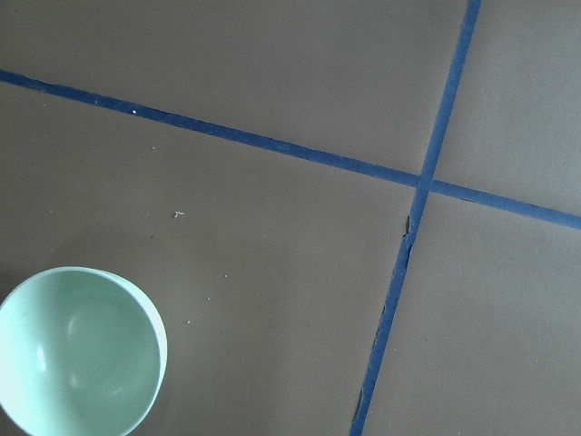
How far away does pixel x=517, y=167 sit from the point where this was shot (inches)?
13.2 inches.

Distance, pixel x=19, y=231 to pixel x=172, y=107 (inches)?
6.8 inches.

how far away is pixel x=37, y=167 from the camera in this shot
Measure in inches.
14.3 inches.

What distance is there between pixel x=36, y=123 and pixel x=37, y=167 (inches)?
1.5 inches.

How far from the camera would you say pixel x=374, y=318 is (inches)?
13.6 inches.

how far is it pixel x=374, y=318 to pixel x=148, y=383
Measure in inches.
7.4 inches.

What is the depth value of pixel x=148, y=383 (inches)?
13.0 inches.

